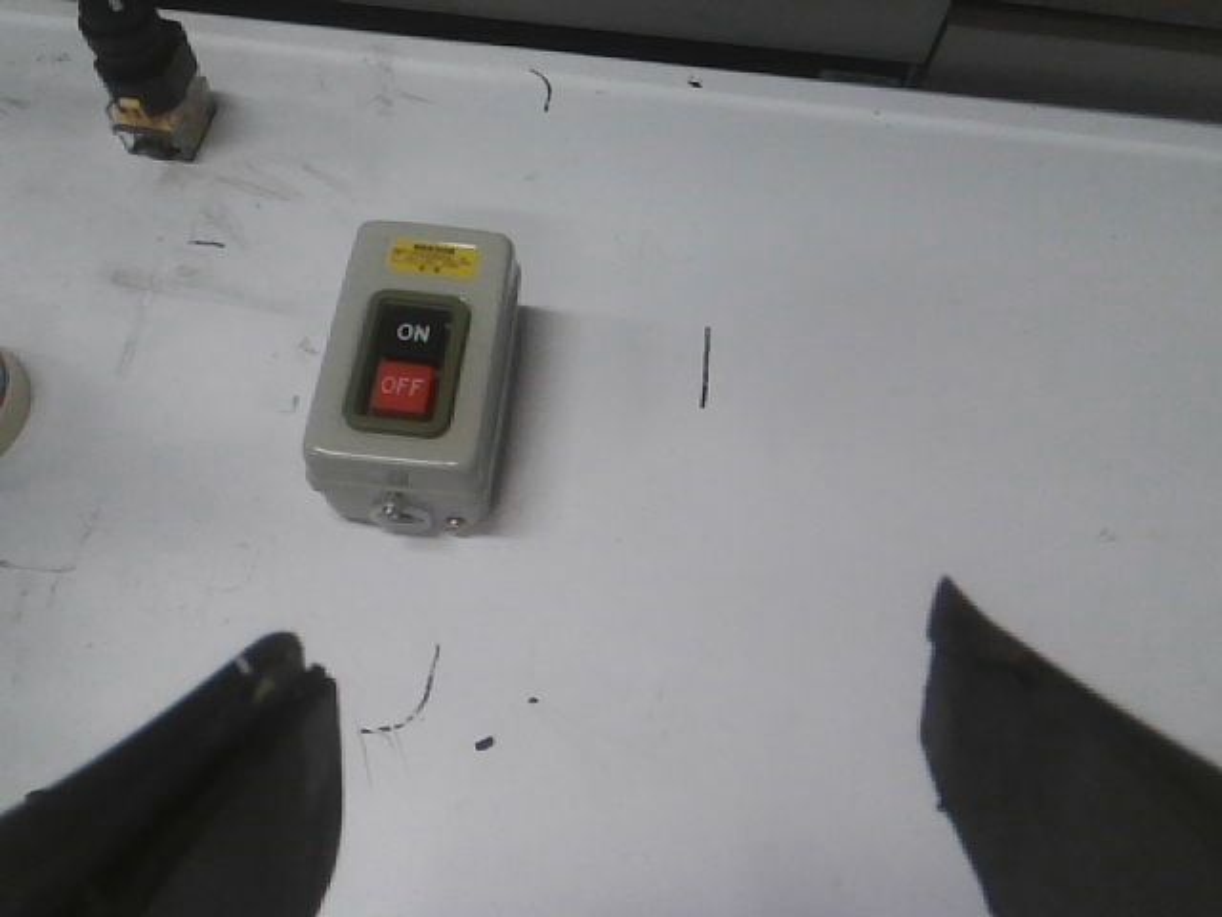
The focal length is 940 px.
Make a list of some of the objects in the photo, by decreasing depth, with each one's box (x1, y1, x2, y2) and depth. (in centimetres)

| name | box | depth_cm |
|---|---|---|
| black cylindrical connector | [78, 0, 199, 117] | 36.4 |
| gray switch box | [304, 222, 519, 535] | 29.0 |

